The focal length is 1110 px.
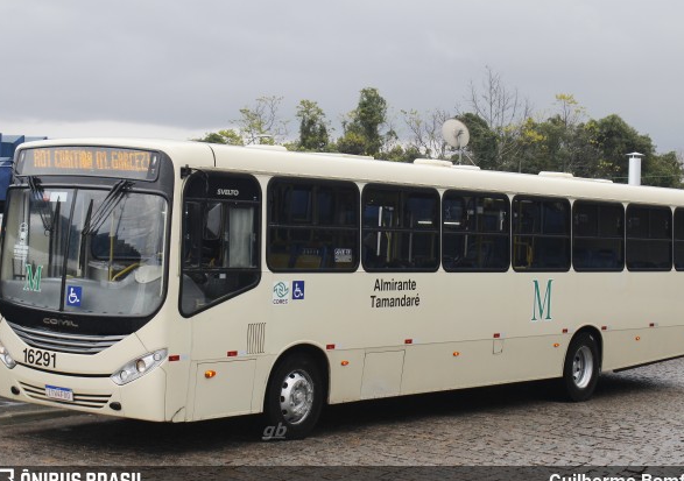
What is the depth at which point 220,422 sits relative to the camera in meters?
12.5

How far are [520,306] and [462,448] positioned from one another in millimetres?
3532

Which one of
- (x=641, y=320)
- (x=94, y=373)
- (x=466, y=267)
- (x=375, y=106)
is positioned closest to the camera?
(x=94, y=373)

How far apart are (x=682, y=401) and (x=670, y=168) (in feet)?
165

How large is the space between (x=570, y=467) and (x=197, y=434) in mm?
3797

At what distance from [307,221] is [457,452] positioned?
9.15 feet

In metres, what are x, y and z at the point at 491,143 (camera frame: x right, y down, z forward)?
(5.87, -3.81, 43.63)

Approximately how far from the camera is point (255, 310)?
10.8 meters

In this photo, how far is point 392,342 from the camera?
1250 centimetres

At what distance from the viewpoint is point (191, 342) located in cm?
1012

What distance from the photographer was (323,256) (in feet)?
38.2

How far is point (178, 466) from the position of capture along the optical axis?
32.0 ft

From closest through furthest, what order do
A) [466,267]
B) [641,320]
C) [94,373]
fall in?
[94,373]
[466,267]
[641,320]

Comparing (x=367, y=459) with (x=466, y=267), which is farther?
(x=466, y=267)

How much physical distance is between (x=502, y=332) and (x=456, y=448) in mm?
3157

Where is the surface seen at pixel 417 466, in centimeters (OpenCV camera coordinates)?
(70, 209, 1026)

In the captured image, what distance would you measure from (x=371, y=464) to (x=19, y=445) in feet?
10.7

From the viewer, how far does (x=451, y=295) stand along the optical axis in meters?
13.3

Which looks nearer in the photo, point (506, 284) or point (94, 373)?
point (94, 373)

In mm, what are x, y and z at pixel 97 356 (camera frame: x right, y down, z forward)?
(-2198, 1046, 9952)

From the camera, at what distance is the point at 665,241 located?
57.2 ft

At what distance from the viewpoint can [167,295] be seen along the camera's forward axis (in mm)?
9968
